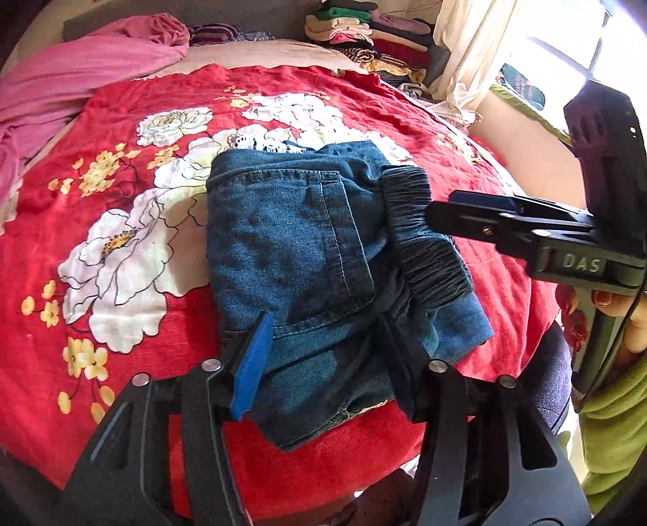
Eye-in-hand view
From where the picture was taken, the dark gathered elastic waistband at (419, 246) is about 13 centimeters away.
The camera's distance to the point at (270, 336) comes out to 11 centimeters.
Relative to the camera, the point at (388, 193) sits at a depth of 15 centimeters.
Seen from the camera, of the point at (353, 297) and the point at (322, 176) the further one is the point at (322, 176).
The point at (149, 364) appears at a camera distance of 11 centimeters.
